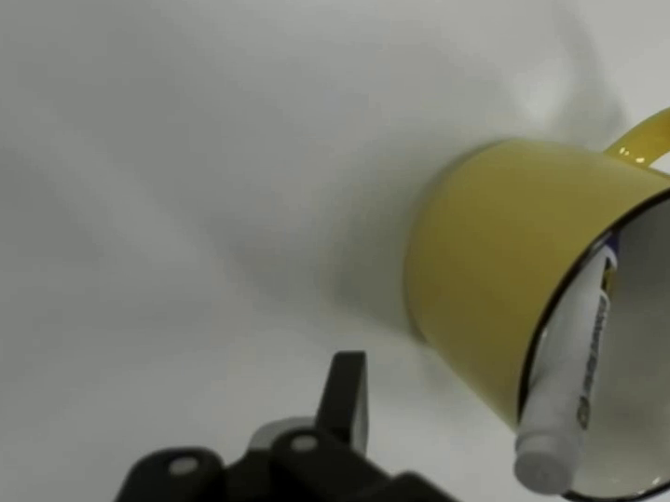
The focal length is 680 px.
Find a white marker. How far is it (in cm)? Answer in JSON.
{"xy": [568, 359], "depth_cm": 16.3}
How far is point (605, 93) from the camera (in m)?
0.243
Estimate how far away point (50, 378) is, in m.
0.202
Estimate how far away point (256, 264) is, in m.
0.214
